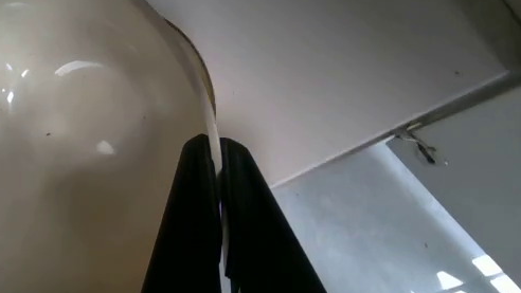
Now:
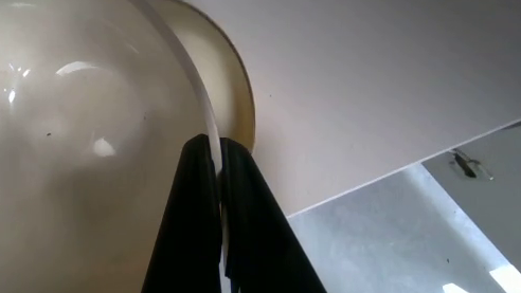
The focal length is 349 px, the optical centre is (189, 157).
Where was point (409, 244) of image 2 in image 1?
[389, 232]
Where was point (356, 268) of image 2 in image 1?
[341, 256]
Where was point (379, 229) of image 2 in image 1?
[361, 218]
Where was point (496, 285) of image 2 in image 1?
[470, 266]
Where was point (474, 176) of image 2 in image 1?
[434, 161]
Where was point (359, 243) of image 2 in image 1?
[343, 233]
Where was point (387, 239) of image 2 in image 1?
[368, 228]
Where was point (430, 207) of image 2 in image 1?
[407, 196]
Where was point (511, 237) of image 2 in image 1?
[472, 217]
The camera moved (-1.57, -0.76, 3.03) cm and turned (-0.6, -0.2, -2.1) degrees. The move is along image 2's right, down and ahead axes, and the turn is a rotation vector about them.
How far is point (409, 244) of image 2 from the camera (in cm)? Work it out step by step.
In image 1: (389, 232)
Lens distortion: small
With the camera's turn undone = (389, 232) rotated by (0.6, 0.2, 2.1) degrees = (387, 236)
Parallax in x = 387 - 409 = -22 px
Pixels from centre = 387 - 189 = 198 px
Depth = (focal length * move right - pixels from centre * move ahead) / parallax = (349 * (-1.57) - 198 * 3.03) / (-22) = (-547.93 - 599.94) / (-22) = -1147.87 / (-22) = 52.2 cm
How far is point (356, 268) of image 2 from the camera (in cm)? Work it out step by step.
In image 1: (341, 256)
Lens distortion: small
With the camera's turn undone = (341, 256) rotated by (0.6, 0.2, 2.1) degrees = (338, 258)
Parallax in x = 338 - 356 = -18 px
Pixels from centre = 338 - 189 = 149 px
Depth = (focal length * move right - pixels from centre * move ahead) / parallax = (349 * (-1.57) - 149 * 3.03) / (-18) = (-547.93 - 451.47) / (-18) = -999.4 / (-18) = 55.5 cm
